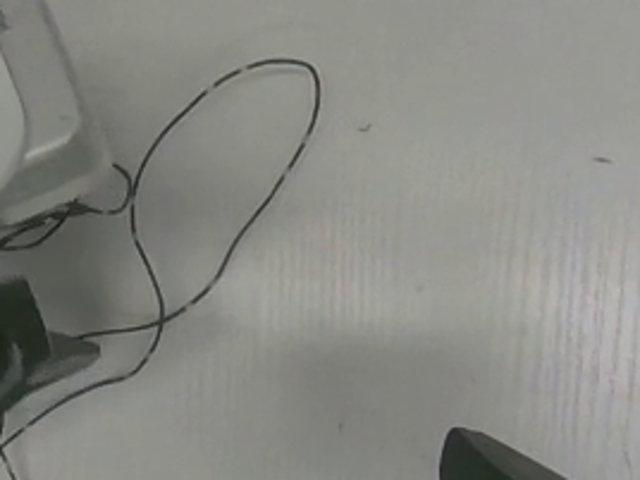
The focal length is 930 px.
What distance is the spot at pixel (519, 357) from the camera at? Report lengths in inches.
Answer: Roughly 12.9 inches from the viewpoint.
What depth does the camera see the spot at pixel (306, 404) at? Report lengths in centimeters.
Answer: Maybe 33.9 centimeters.
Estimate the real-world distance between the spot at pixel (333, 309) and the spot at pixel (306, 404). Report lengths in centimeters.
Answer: Around 3.6 centimeters, point to point.
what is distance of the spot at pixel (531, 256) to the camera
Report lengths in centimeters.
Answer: 32.9 centimeters.
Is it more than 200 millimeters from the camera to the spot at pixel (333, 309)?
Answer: Yes
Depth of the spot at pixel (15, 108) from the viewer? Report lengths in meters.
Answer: That's 0.193 meters.
